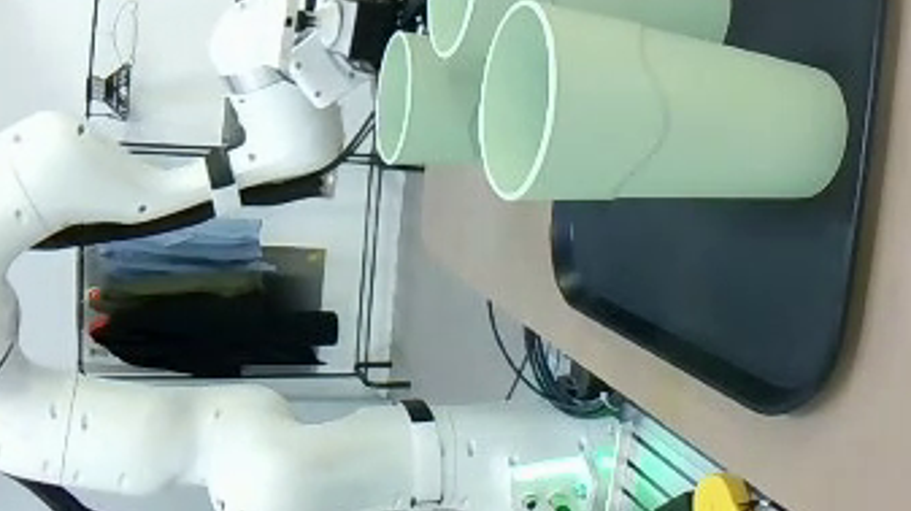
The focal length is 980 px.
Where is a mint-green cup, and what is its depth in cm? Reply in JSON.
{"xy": [604, 106], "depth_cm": 38.6}
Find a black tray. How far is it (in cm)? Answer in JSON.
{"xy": [731, 287], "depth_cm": 53.7}
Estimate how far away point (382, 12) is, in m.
0.785
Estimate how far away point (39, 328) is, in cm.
401.9
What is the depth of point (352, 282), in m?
4.404
